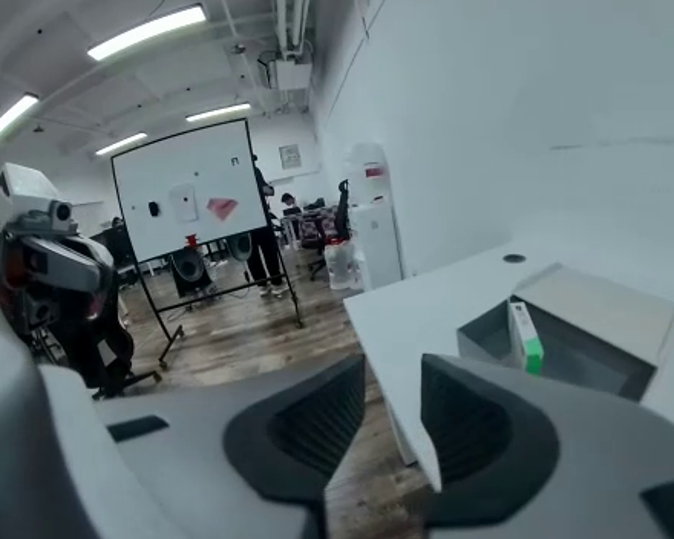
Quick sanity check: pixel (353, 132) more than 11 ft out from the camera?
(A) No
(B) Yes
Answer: (A)
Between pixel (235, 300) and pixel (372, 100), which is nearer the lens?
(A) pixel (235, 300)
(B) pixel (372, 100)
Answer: (B)
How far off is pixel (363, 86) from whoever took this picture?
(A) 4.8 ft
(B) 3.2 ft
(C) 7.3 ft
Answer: (A)
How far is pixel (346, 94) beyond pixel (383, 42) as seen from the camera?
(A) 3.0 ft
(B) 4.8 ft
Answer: (A)
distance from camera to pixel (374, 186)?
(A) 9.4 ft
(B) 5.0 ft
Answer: (B)
